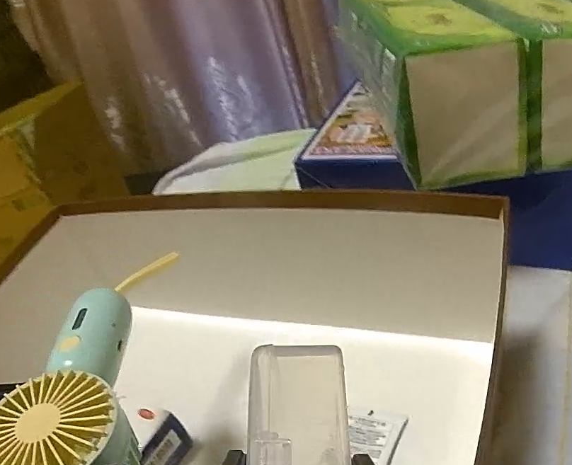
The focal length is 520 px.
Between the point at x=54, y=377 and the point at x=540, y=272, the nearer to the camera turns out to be the point at x=54, y=377.
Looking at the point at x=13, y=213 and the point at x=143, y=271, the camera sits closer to the point at x=143, y=271.
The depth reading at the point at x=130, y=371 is 39.7 centimeters.
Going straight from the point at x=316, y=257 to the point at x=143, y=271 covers 15.6 centimeters.
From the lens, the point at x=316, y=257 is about 34.2 centimeters away.
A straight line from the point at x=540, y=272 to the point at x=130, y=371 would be 33.1 centimeters long.
